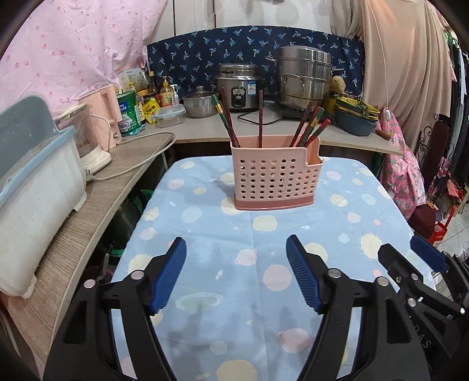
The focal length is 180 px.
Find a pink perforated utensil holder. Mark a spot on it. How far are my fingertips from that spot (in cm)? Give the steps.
Where the fingertips would meet: at (234, 237), depth ≈ 13.1 cm
Pink perforated utensil holder: at (274, 176), depth ≈ 33.9 cm
Ahead = object depth - fingertip depth = 33.9 - 13.1 = 20.8 cm
Right of the fingertips ≈ 7.5 cm
Down from the fingertips ≈ -6.0 cm
Total distance = √(ahead² + right² + down²) = √(20.8² + 7.5² + (-6.0)²) = 22.9 cm
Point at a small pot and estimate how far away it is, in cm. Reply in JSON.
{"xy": [199, 105], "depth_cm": 78.3}
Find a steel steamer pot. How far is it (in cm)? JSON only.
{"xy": [303, 68], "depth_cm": 60.8}
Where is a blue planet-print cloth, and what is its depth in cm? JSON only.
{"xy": [236, 318], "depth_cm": 21.6}
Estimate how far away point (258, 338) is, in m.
0.19
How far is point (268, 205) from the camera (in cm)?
38.3
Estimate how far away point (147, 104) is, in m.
0.82
